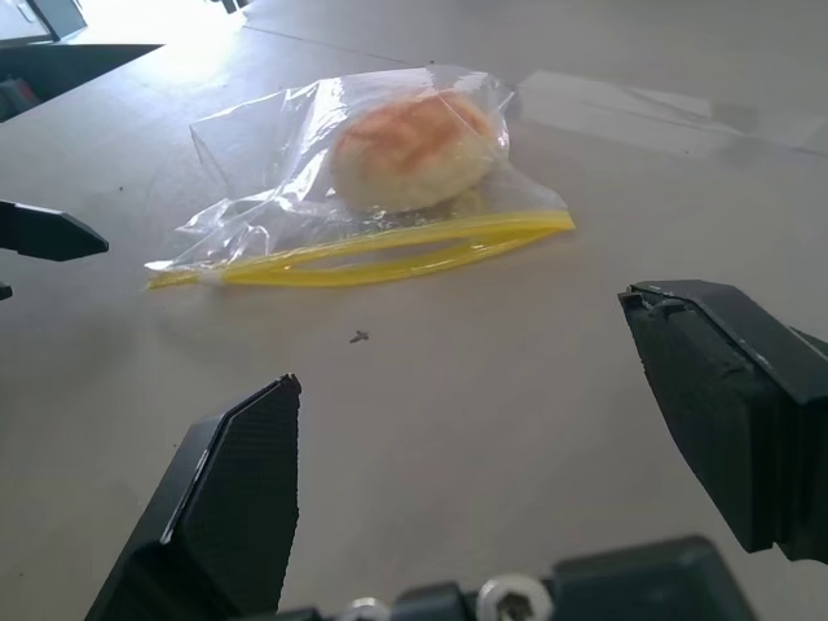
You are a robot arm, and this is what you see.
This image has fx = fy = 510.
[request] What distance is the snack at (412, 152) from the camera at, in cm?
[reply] Approx. 25.4 cm
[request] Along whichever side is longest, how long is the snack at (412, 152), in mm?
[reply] Approx. 85 mm
